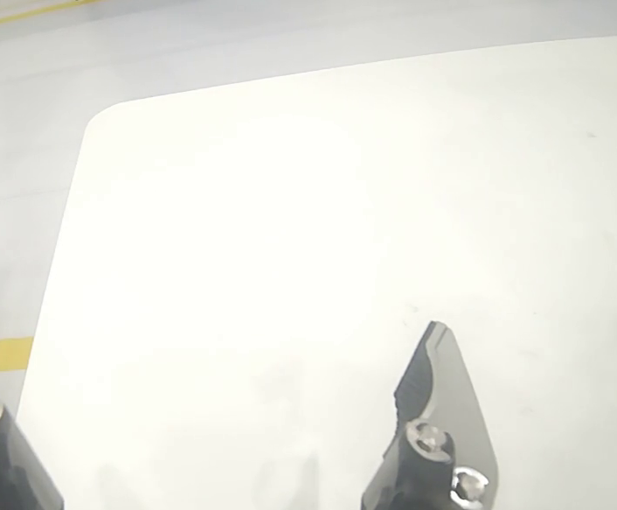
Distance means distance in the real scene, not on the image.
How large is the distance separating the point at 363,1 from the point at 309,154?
2.154m

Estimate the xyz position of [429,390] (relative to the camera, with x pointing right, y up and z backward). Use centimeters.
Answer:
(2.8, -3.1, -10.1)

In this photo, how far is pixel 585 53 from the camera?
1.890ft

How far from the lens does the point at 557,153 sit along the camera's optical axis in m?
0.454

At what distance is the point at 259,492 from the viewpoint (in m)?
0.241

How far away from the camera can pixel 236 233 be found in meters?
0.379

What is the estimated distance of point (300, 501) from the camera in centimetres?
23.9

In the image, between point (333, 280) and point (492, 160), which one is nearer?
point (333, 280)

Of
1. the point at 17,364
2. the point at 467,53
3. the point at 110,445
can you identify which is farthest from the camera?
the point at 17,364

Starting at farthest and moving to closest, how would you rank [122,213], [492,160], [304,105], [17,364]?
[17,364], [304,105], [492,160], [122,213]

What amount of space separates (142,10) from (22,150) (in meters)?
1.265

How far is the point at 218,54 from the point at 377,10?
78.7 centimetres

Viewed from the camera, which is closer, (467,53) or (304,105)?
(304,105)

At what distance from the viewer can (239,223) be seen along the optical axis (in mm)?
387

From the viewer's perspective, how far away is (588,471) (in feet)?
0.862

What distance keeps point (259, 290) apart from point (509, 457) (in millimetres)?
197

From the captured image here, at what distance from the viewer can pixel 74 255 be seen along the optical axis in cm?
35.7

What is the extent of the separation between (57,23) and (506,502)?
3092mm

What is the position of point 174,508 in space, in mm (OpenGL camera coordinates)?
(-78, -155, -229)

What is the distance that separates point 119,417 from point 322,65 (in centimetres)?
186.8

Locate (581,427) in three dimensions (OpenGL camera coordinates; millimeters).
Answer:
(167, -106, -280)

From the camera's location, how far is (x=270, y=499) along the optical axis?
238 millimetres

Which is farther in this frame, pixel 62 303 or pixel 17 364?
pixel 17 364
